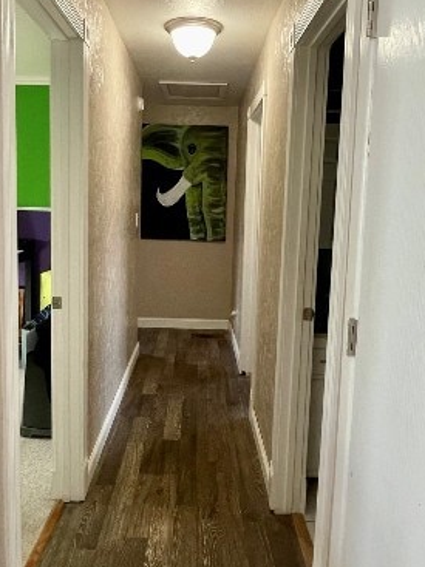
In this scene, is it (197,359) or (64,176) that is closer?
(64,176)

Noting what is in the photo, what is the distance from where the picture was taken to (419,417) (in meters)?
0.91

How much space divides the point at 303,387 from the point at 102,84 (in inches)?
71.1

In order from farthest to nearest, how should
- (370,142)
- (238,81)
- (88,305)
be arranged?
1. (238,81)
2. (88,305)
3. (370,142)

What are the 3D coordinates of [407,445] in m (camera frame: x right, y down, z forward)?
(0.35, 0.29, 0.96)

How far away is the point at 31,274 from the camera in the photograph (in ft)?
11.1

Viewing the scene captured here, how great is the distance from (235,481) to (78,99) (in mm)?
1999

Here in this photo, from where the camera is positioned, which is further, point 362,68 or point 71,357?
point 71,357

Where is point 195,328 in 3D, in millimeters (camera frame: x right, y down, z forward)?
(-199, 460, 5461)

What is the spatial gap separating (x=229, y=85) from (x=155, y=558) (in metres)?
3.57

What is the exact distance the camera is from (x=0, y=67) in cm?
124

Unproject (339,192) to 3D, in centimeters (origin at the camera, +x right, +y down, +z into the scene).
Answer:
(35, -26, 140)

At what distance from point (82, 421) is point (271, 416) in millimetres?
891

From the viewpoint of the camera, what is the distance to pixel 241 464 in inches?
111

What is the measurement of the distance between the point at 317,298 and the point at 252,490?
1.00m

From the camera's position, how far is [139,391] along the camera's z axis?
378 cm

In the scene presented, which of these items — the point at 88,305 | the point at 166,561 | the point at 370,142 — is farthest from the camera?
the point at 88,305

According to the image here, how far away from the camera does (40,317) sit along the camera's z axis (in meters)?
3.01

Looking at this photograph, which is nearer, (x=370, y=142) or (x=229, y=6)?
(x=370, y=142)

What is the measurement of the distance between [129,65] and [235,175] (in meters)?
1.90

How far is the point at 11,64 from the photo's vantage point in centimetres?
130

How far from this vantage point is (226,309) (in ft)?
17.9

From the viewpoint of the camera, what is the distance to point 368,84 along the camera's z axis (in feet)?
3.95
